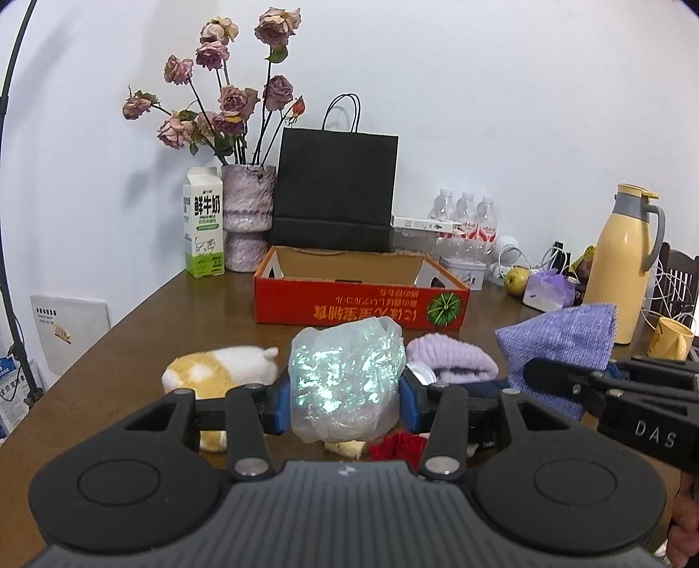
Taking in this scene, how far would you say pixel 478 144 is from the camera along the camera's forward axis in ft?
2.502

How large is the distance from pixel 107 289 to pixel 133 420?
1008 mm

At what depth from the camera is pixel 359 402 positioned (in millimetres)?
122

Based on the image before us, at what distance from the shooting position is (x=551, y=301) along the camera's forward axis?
2.017ft

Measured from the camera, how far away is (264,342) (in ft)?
1.389

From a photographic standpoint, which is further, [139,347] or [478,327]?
[478,327]

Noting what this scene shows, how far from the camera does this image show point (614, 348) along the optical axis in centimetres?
46.7

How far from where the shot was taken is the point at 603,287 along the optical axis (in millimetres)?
497

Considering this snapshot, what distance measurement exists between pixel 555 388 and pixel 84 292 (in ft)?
3.840

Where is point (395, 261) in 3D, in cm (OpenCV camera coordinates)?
(10.2, -6.4, 69.6)

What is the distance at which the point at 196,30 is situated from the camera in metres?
0.597

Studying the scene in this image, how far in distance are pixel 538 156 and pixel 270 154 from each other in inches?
29.50

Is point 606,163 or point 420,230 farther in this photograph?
point 606,163

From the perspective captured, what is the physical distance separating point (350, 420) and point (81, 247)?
3.482 feet

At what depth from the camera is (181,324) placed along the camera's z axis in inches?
17.49

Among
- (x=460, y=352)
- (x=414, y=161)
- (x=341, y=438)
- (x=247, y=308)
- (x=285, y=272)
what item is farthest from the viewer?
(x=414, y=161)

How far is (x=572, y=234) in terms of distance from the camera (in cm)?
86.1

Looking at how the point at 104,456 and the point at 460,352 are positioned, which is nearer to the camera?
the point at 104,456

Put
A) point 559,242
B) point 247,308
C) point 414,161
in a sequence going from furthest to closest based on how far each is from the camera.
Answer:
point 559,242 → point 414,161 → point 247,308

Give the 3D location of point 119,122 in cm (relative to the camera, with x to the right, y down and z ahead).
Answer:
(-64.3, -47.3, 65.8)

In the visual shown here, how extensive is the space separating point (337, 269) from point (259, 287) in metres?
0.262

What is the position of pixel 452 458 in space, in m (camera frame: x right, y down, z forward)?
(0.023, 0.036, 0.062)

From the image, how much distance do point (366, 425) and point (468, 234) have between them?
758 millimetres
